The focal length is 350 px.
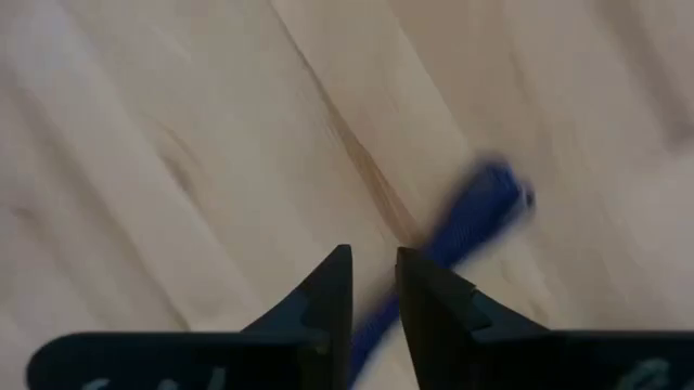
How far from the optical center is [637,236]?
0.572ft

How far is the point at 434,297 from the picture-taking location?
7.4cm

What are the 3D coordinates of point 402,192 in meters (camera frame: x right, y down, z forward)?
(0.029, -0.003, 0.179)

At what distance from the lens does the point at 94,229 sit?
0.637 feet

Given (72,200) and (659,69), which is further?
(72,200)

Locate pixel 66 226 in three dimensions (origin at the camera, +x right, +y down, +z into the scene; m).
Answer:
(-0.156, 0.016, 0.195)

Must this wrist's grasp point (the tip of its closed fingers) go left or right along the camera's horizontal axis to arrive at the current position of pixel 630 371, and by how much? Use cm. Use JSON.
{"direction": "right", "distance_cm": 1.9}

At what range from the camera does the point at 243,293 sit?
0.195 metres

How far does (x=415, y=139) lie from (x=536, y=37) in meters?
0.071

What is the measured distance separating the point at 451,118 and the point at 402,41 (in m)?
0.043

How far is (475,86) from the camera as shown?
167mm

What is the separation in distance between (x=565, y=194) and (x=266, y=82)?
0.519ft

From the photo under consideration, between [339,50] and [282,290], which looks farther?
[282,290]

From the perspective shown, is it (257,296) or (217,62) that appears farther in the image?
(257,296)

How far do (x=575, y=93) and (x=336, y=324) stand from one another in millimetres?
164

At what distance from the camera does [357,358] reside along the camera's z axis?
7.75 inches

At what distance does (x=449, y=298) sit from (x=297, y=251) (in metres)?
0.126

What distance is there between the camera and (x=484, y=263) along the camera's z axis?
18.2cm

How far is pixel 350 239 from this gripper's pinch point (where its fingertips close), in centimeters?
7.6

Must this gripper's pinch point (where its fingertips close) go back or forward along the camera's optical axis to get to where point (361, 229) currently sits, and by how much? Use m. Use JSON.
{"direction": "forward", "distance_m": 0.074}

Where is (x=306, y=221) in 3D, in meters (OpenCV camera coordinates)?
(-0.020, 0.012, 0.185)

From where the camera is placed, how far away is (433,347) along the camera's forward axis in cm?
7.6

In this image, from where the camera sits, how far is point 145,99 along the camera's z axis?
179 millimetres

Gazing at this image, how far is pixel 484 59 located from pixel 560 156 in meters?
0.060

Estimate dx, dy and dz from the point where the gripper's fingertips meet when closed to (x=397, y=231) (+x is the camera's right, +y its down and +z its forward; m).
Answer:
(0.017, -0.001, 0.073)
